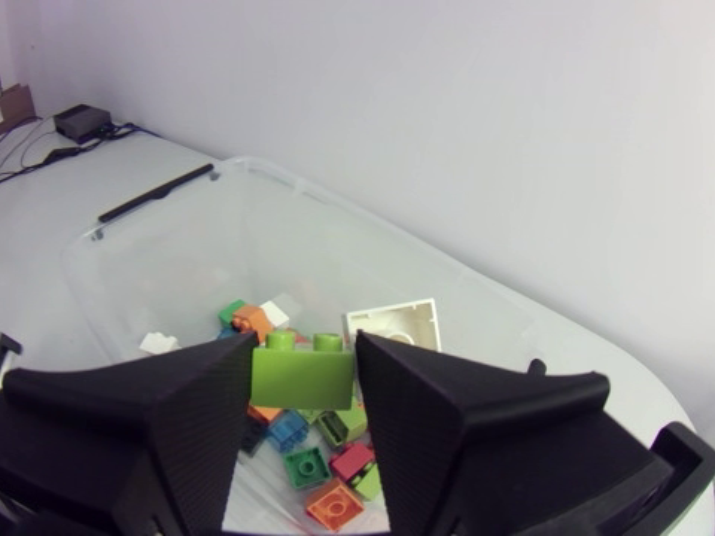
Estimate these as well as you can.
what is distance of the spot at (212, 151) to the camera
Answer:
62.3 centimetres
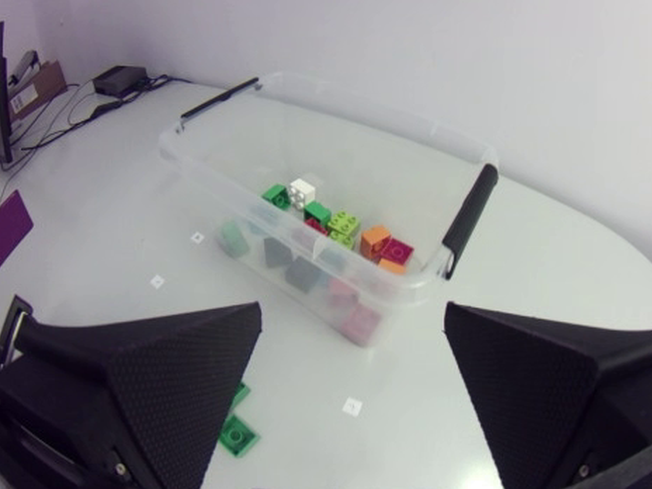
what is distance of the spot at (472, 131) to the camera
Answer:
49.6 centimetres
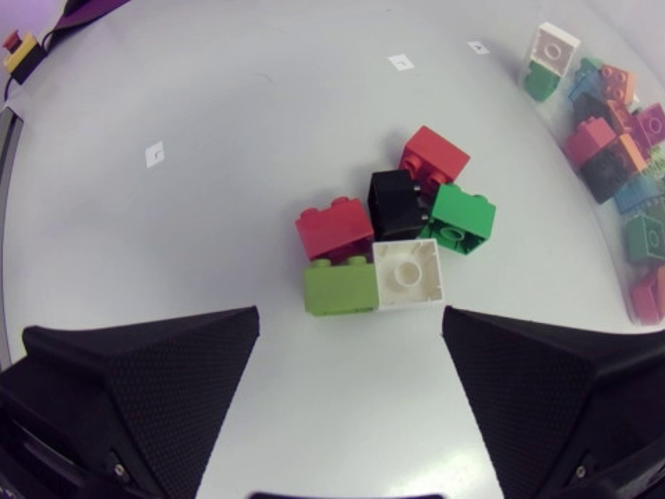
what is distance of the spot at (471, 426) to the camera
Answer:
14.1 centimetres
